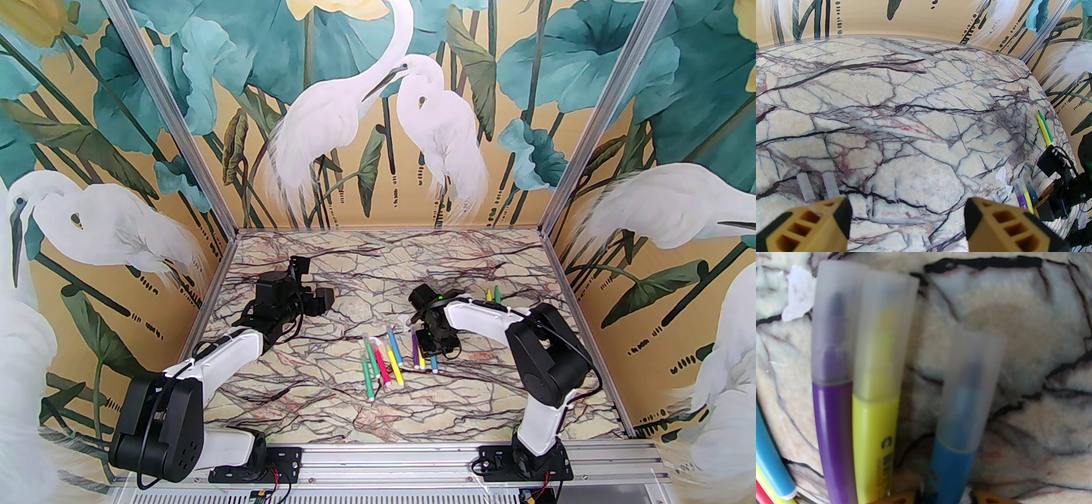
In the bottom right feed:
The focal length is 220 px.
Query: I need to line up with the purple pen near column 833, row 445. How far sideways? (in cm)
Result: left 4.0
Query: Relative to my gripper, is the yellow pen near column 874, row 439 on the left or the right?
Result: left
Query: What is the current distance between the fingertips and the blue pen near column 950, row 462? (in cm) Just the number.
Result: 3.1
